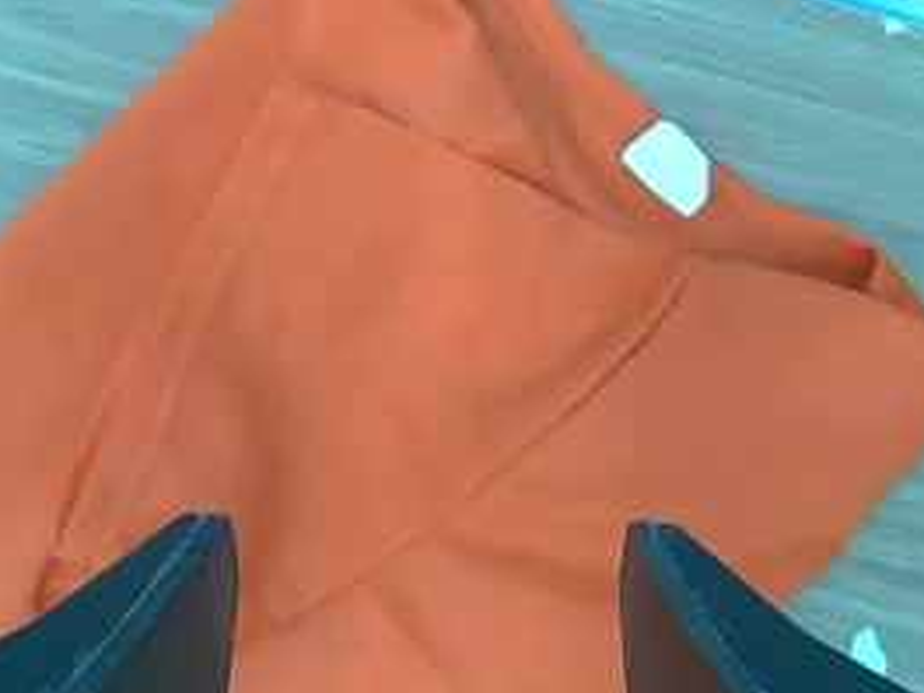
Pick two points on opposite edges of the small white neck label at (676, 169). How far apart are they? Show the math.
Actual span ≈ 2.5 cm
Endpoints: (640, 133), (704, 197)
Span in pixels = √((704 - 640)² + (197 - 133)²) = 91 px
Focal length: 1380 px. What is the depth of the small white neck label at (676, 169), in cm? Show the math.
Distance from the camera = focal length · actual span / span in pixels = 1380 · 2.5 / 91 = 37.9 cm
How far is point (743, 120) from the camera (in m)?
0.399
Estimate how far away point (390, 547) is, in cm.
37.8
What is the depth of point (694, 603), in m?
0.115
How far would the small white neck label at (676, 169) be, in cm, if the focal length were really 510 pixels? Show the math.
Distance from the camera = focal length · actual span / span in pixels = 510 · 2.5 / 91 = 14.0 cm
